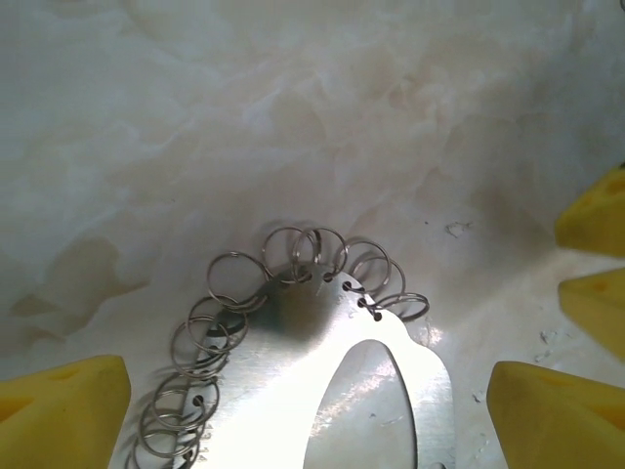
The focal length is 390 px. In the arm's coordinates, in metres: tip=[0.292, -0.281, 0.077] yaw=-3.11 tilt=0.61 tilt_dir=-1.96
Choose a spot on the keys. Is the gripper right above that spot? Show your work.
Keys: at (292, 254)
Where the gripper would land: (265, 337)
Offset right in the picture ≈ 0.011 m
Offset up in the picture ≈ 0.034 m
Picture right, in the arm's axes = (cos(yaw), sin(yaw)) = (cos(-3.11), sin(-3.11)) = (-1.000, -0.032)
Picture up, in the arm's axes = (-sin(yaw), cos(yaw)) = (0.032, -1.000)
Move = offset right * picture right + offset up * picture up = 0.011 * (-1.000, -0.032) + 0.034 * (0.032, -1.000) = (-0.010, -0.034) m
New position = tip + move = (0.292, -0.281) + (-0.010, -0.034) = (0.282, -0.315) m
Length of the move = sqrt((-0.010)^2 + (-0.034)^2) = 0.035 m
Lined up (within 0.02 m)? 0.035 >= 0.02, so no
